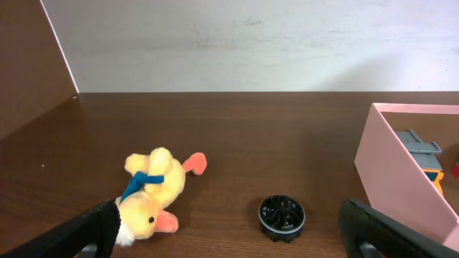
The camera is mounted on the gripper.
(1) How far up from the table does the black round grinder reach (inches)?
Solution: 1.0
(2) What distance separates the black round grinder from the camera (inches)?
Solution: 10.3
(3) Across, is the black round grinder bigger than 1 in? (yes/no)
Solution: yes
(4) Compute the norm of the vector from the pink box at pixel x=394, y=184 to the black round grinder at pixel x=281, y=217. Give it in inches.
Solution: 4.8
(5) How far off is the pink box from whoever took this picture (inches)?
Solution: 9.4
